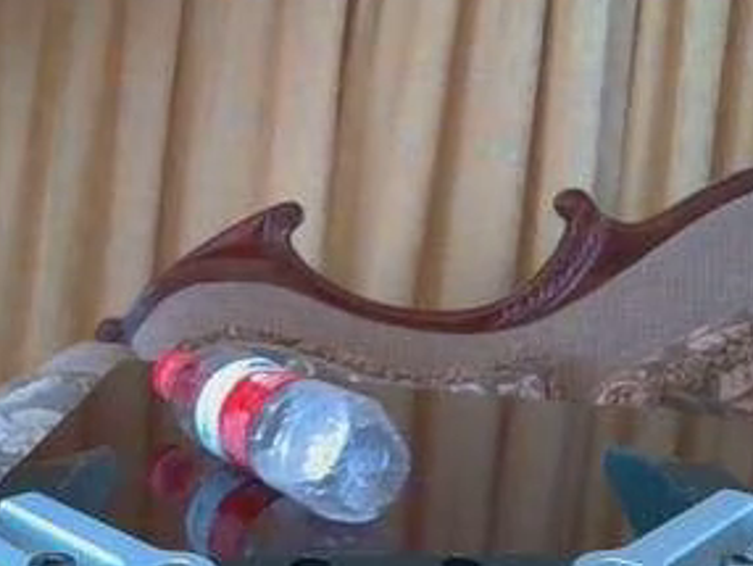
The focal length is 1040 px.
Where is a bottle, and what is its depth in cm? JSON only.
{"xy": [314, 438], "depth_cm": 52.3}
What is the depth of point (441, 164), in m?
2.546
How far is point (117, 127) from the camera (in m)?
2.527
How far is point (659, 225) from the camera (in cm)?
201.9
